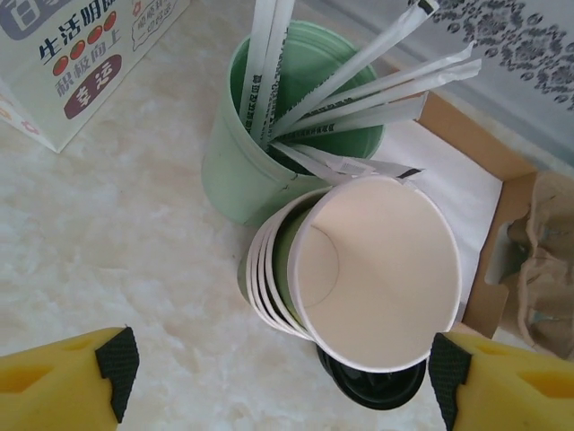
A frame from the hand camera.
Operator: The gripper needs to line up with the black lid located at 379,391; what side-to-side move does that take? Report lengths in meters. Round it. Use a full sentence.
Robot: The lateral offset of the black lid located at 379,391 from the gripper fingertips is 0.08 m to the right.
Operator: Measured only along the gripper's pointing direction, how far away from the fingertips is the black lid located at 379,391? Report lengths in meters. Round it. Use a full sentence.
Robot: Looking down the gripper's axis, the fingertips are behind the black lid located at 379,391 by 0.13 m.
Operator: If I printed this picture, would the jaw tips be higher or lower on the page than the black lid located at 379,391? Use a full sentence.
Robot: In the picture, the jaw tips appear higher than the black lid located at 379,391.
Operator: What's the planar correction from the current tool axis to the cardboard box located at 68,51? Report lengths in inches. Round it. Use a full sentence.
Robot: The alignment correction needed for the cardboard box located at 68,51 in gripper coordinates is 6 in to the left and 3 in up.
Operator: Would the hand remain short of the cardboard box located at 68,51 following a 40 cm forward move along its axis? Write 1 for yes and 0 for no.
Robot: 0
